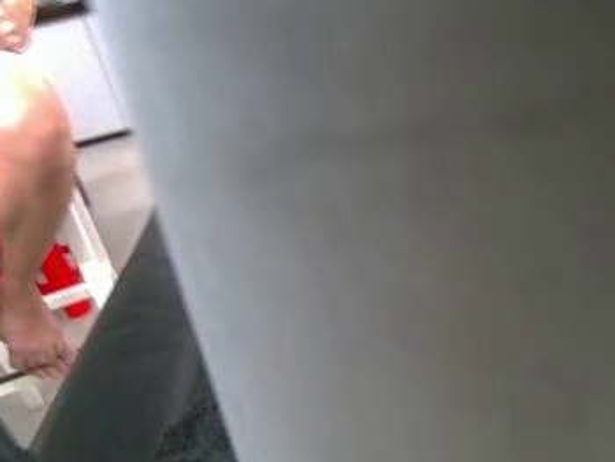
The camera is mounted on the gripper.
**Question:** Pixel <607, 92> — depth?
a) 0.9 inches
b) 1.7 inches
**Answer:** b)

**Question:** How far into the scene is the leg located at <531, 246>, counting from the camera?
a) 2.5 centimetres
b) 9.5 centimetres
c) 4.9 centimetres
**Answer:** c)

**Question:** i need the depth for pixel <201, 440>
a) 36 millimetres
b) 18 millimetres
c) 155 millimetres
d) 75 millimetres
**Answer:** d)

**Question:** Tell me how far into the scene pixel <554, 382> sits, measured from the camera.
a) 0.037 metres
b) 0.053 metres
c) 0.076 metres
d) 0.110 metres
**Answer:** b)

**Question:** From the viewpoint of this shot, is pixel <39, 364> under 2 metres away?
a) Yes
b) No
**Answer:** a)

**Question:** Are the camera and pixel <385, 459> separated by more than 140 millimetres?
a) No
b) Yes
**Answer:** a)

